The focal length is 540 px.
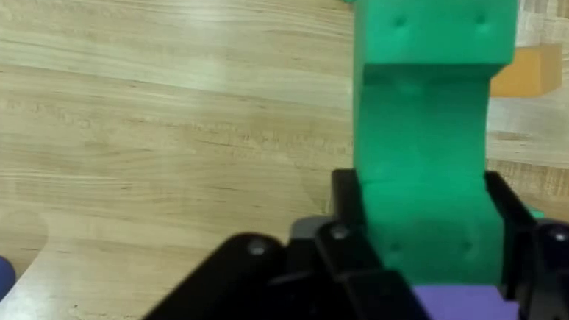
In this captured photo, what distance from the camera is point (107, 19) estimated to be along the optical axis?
0.42 metres

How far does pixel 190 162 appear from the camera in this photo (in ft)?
1.46

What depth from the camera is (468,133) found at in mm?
151

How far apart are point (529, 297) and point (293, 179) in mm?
335

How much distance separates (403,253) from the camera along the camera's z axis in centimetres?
14.2

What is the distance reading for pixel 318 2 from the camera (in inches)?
16.88

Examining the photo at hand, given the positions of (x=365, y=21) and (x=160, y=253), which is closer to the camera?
(x=365, y=21)

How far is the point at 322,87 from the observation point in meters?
0.44

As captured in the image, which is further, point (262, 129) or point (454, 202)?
point (262, 129)

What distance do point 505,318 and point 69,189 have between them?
0.33m

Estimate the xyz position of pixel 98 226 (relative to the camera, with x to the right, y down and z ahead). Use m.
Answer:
(-0.148, 0.053, 0.446)

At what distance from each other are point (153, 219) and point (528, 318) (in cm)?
36.5

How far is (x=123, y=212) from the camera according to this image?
1.463 feet

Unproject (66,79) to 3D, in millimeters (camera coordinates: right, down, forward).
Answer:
(-165, -62, 422)

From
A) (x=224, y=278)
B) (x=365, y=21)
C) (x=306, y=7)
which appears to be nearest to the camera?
(x=224, y=278)

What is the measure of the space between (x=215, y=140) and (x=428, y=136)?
0.31m

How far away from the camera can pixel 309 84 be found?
0.44m

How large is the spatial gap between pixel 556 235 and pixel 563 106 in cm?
40.3

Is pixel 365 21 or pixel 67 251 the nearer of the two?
pixel 365 21

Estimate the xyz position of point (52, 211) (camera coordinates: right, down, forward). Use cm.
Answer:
(-18.2, 4.0, 44.0)

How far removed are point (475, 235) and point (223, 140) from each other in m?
0.32

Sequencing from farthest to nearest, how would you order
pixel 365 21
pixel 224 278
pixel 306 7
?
pixel 306 7 → pixel 365 21 → pixel 224 278

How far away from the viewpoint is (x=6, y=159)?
42.9cm
